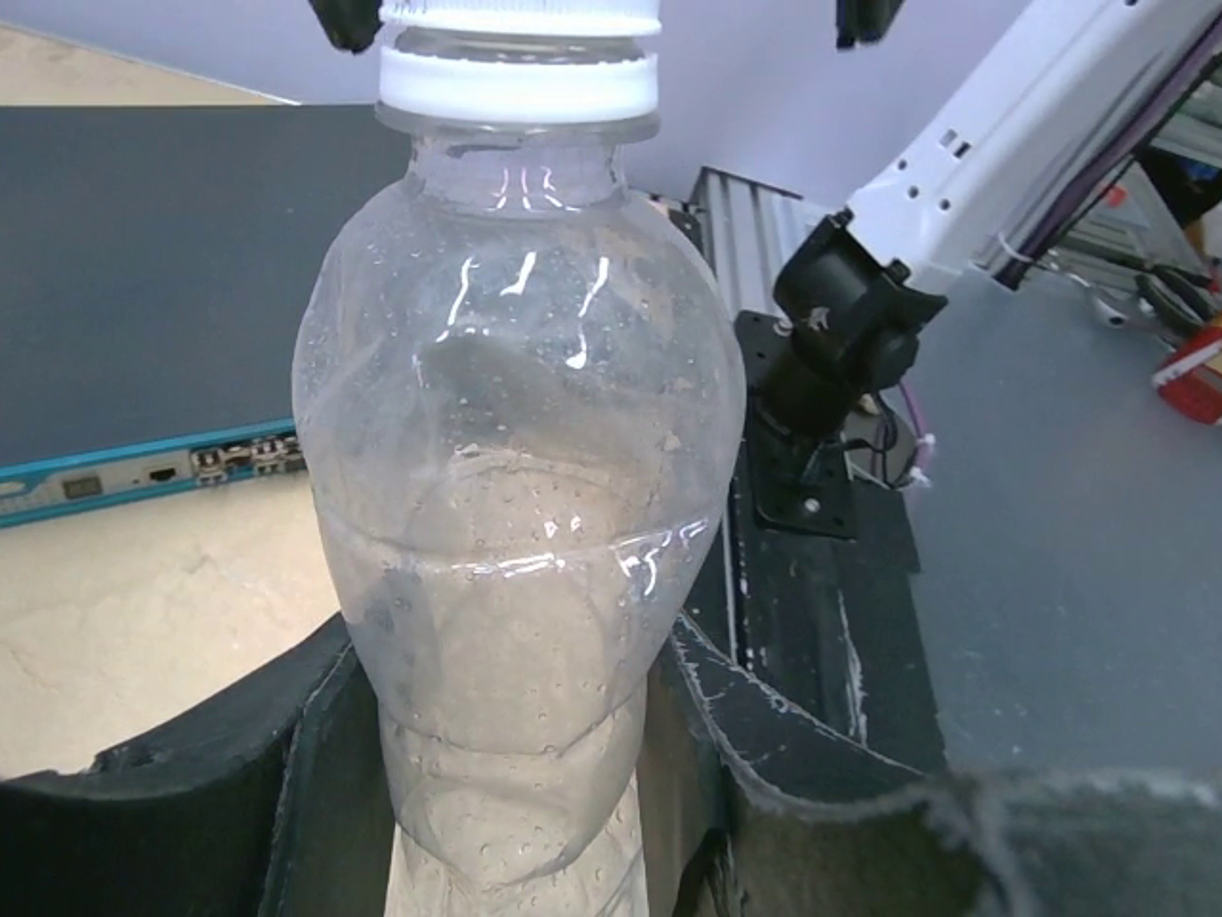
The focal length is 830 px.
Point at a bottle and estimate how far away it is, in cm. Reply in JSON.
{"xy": [518, 390], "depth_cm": 8.4}
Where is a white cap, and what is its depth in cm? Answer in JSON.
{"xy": [440, 86], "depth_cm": 8.5}
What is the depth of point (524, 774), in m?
0.098
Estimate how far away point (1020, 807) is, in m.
0.033
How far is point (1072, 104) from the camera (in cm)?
38.9
